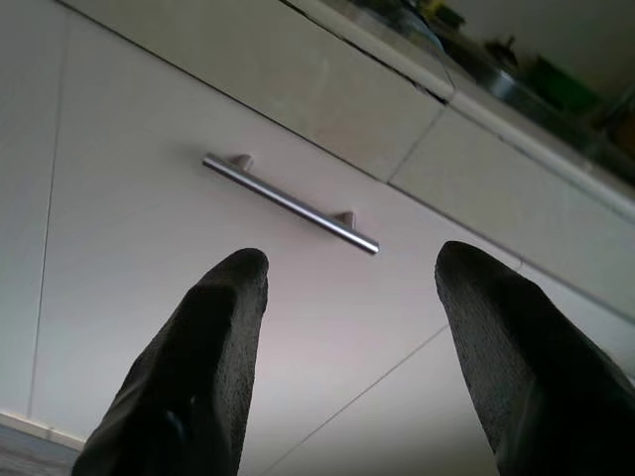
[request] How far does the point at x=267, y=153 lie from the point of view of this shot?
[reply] 31.3 cm from the camera.
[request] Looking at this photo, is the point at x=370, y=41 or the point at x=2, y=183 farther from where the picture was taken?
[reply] The point at x=2, y=183 lies farther out.
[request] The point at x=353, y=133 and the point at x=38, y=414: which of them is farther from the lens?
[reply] The point at x=38, y=414 is further away.
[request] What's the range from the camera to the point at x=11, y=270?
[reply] 46.2 cm from the camera.
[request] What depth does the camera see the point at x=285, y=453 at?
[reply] It's roughly 63.6 cm from the lens.
